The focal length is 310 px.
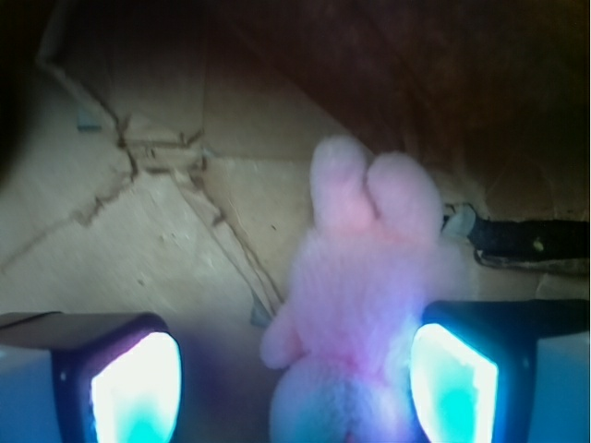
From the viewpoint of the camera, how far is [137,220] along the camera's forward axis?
0.312 ft

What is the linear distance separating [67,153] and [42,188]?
0.046ft

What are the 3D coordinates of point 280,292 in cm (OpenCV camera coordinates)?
(0.0, 2.1, 9.5)

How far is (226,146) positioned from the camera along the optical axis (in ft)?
0.33

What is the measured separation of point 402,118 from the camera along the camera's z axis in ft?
0.34

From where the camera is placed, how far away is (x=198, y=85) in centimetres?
10.3

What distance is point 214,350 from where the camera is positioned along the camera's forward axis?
0.09 m

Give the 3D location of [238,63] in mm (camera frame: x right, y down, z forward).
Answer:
(-15, -58, 106)

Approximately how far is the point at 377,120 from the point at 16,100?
0.413 ft

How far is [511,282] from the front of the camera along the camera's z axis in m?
0.09

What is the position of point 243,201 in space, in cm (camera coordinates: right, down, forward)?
(-1.2, -0.8, 10.0)

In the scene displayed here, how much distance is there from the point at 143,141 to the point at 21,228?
4.7 cm

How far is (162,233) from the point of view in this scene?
95 millimetres

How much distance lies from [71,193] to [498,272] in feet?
0.45

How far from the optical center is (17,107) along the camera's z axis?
0.10 m

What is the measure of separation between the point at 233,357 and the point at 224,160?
63 mm

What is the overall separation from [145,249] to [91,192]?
26mm

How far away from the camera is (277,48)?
4.14 inches
